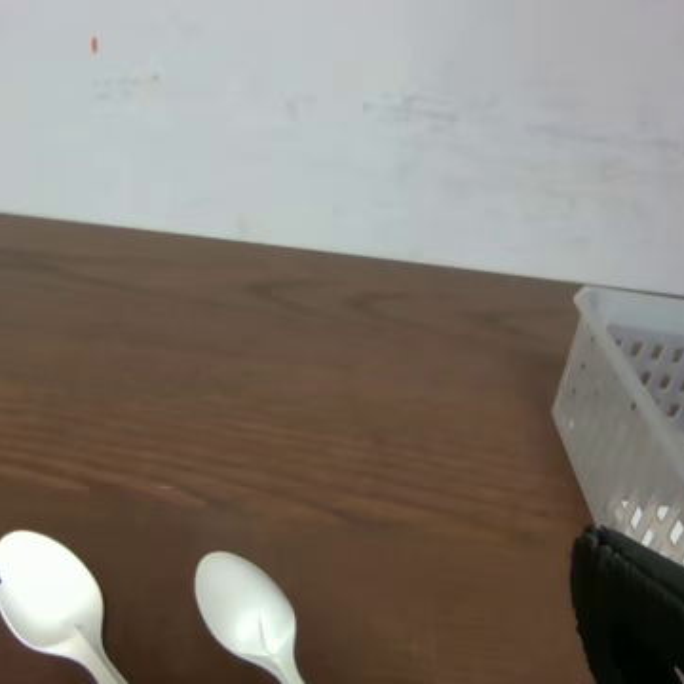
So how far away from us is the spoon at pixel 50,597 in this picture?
25.9 centimetres
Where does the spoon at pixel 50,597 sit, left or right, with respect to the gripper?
left
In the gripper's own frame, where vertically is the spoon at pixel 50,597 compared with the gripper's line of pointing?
down: 13.8 centimetres
